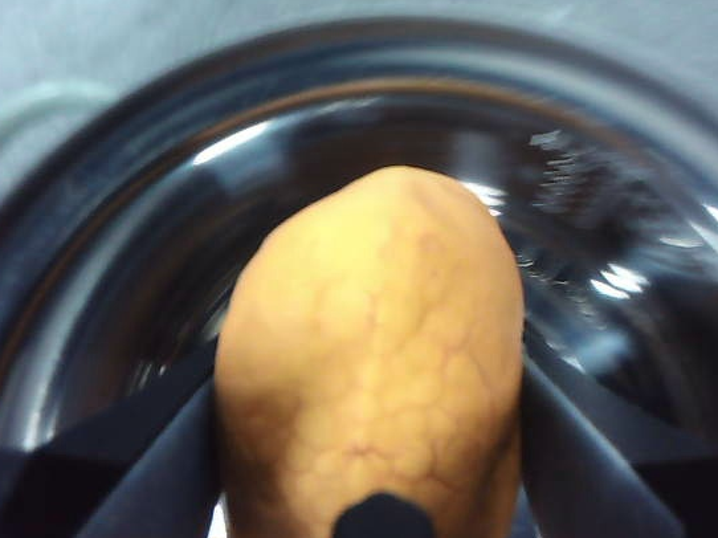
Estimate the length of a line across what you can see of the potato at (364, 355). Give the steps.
Physical size ≈ 5.3 cm
Endpoints: (216, 355), (522, 355)
Size in the image = 522 - 216 = 306 px
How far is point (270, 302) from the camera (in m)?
0.10
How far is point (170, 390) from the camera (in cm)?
9.7
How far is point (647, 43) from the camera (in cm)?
30.7
